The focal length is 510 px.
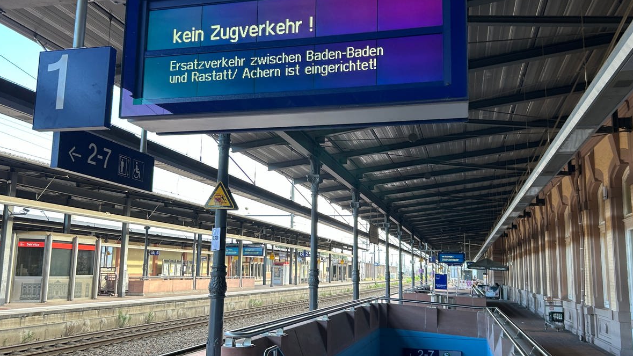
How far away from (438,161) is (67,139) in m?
13.0

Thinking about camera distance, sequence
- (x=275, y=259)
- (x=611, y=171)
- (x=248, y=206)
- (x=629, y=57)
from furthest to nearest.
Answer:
1. (x=275, y=259)
2. (x=248, y=206)
3. (x=611, y=171)
4. (x=629, y=57)

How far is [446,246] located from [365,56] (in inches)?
2873

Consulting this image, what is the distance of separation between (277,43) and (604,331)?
42.5 feet

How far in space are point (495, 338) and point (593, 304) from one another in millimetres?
5033

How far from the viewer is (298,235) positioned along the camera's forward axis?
48662 mm

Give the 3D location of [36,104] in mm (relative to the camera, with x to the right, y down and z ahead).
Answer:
(-2419, -636, 4372)

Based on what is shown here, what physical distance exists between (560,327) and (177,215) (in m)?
23.1

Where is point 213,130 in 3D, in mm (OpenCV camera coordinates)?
(-911, -420, 4505)

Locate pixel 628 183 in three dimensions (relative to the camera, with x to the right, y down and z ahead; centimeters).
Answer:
(712, 12, 1169)

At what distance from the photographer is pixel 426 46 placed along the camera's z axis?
12.6ft

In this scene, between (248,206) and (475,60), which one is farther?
(248,206)

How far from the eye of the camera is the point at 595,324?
13968mm

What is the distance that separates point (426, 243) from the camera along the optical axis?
59.5 m

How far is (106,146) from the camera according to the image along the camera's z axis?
5.86 metres

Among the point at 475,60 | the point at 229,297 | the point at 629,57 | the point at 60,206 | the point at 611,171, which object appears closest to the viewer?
the point at 629,57

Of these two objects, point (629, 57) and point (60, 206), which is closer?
point (629, 57)

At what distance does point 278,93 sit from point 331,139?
31.9ft

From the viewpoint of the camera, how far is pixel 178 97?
4.18 m

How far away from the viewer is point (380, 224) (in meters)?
35.3

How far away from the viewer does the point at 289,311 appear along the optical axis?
26.6 metres

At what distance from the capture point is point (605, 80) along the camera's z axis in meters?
5.30

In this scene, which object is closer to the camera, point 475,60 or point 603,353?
point 475,60
